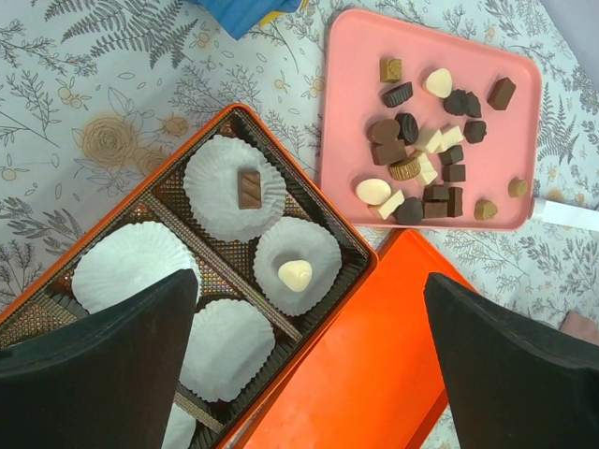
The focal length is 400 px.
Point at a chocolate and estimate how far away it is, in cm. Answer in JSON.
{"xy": [397, 95], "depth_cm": 42.5}
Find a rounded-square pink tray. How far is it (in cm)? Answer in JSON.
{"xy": [370, 36], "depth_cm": 42.5}
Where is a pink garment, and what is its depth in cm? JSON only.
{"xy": [579, 326], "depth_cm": 61.2}
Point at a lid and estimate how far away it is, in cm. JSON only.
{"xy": [358, 398], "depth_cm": 46.2}
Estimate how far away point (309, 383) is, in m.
0.43
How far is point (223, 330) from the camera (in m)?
0.38
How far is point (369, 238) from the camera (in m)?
0.45
